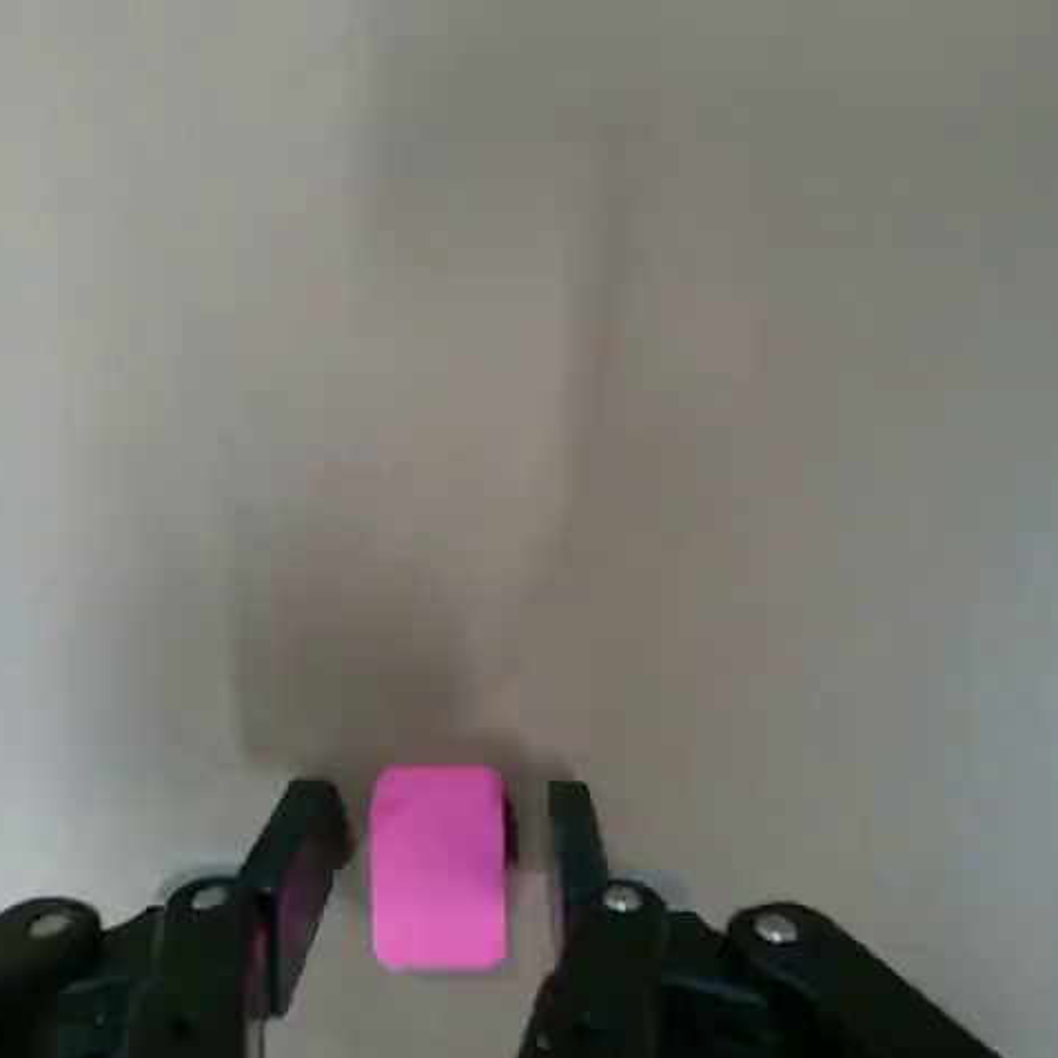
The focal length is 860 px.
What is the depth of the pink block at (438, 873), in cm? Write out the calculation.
Physical size ≈ 3.4 cm
Edge pixels: (438, 768), (438, 968)
Size in the image = 968 - 768 = 200 px
Distance = focal length · physical size / size in the image = 860 · 3.4 / 200 = 14.6 cm
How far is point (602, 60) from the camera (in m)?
0.135
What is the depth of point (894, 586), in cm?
14.9
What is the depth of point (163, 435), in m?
0.147
